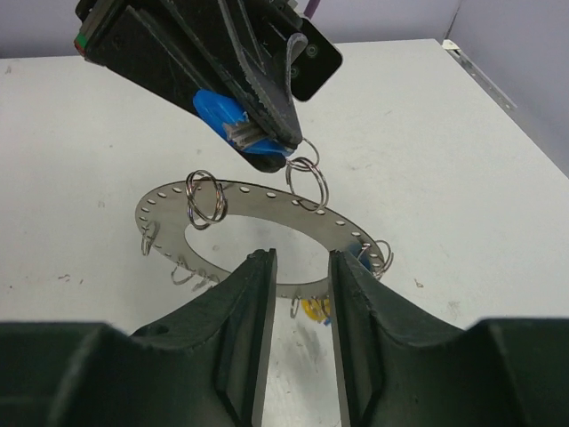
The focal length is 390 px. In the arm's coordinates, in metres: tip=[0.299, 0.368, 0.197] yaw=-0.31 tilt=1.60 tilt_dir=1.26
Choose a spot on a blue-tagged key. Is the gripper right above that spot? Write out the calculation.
Blue-tagged key: at (221, 112)
Going straight down, the gripper lands at: (272, 401)
Gap right in the image ~ -0.029 m
Gap up in the image ~ 0.006 m
Image right, in the arm's axes = (cos(yaw), sin(yaw)) = (cos(-0.31), sin(-0.31)) = (0.952, -0.305)
Image up, in the arm's axes = (-sin(yaw), cos(yaw)) = (0.305, 0.952)
Move = gap right * image right + gap up * image up = -0.029 * (0.952, -0.305) + 0.006 * (0.305, 0.952) = (-0.026, 0.015) m
New position = tip + move = (0.299, 0.368) + (-0.026, 0.015) = (0.273, 0.383) m
Length of the move = sqrt((-0.026)**2 + 0.015**2) = 0.030 m
Lined up (within 0.02 m)? 0.030 >= 0.02, so no
